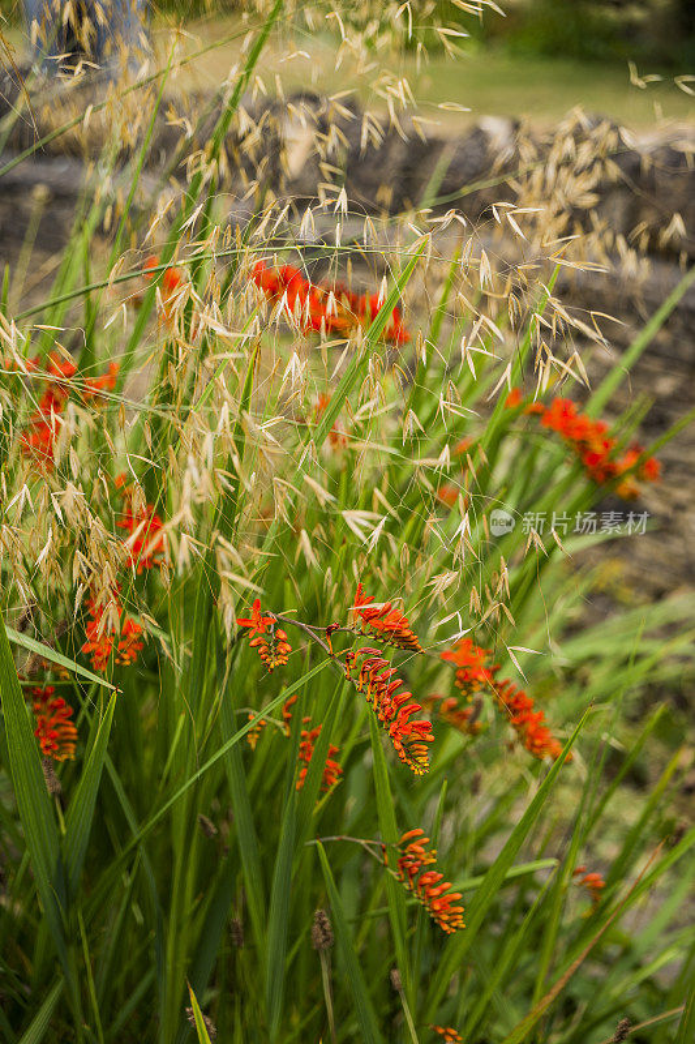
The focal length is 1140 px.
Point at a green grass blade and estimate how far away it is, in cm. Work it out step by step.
Location: (86, 803)
Edges: (71, 894), (115, 693)
Span in pixels = √((115 − 71)² + (894 − 693)²) = 206 px
Physical span ≈ 12.3 cm
Distance from the camera = focal length × physical span / span in pixels = 1140 × 12.3 / 206 = 68.1 cm
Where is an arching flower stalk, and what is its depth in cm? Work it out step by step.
Location: (591, 444)
Edges: (513, 389), (656, 480)
Span in pixels = √((656 − 513)² + (480 − 389)²) = 169 px
Physical span ≈ 15.1 cm
Distance from the camera = focal length × physical span / span in pixels = 1140 × 15.1 / 169 = 101.9 cm
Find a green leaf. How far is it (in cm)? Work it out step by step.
Location: (493, 881)
Edges: (428, 1017), (587, 711)
Span in pixels = √((587 − 428)² + (1017 − 711)²) = 345 px
Physical span ≈ 21.5 cm
Distance from the camera = focal length × physical span / span in pixels = 1140 × 21.5 / 345 = 71.0 cm
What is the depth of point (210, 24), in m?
0.918
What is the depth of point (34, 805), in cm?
67.3
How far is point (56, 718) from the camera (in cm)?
72.8
